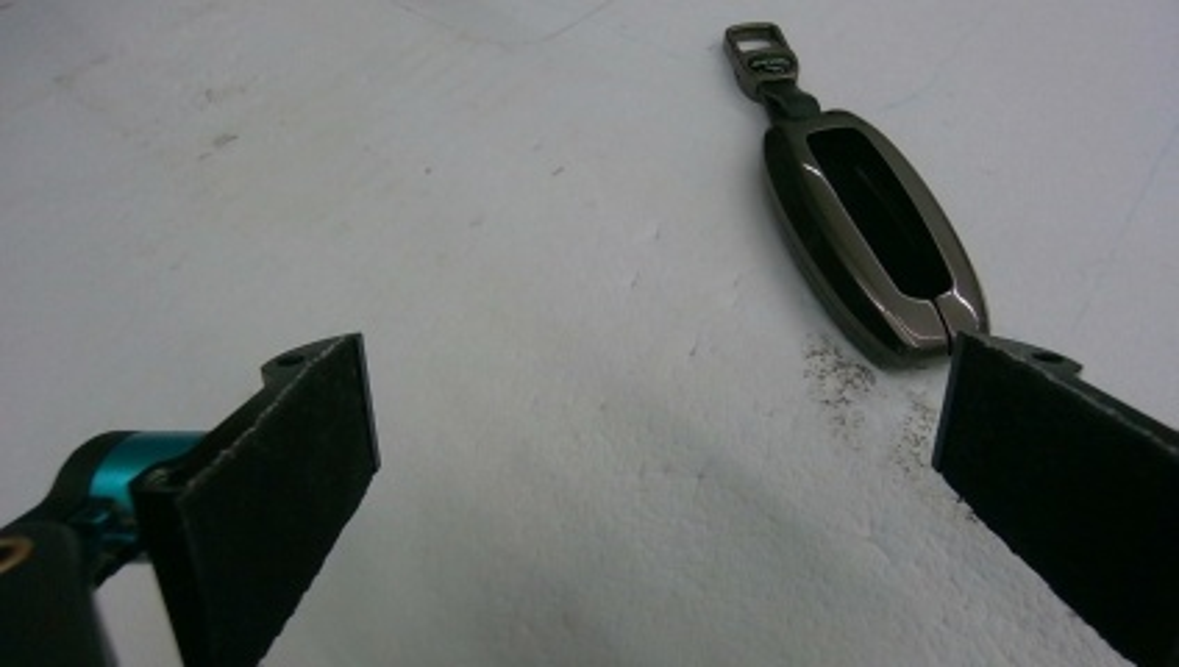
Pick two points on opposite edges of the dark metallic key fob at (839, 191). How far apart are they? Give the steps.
Physical size ≈ 3.9 cm
Endpoints: (784, 229), (897, 153)
Apparent size = √((897 − 784)² + (229 − 153)²) = 136 px
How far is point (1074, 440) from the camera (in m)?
0.070
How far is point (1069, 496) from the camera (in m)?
0.071
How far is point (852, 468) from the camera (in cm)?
13.8
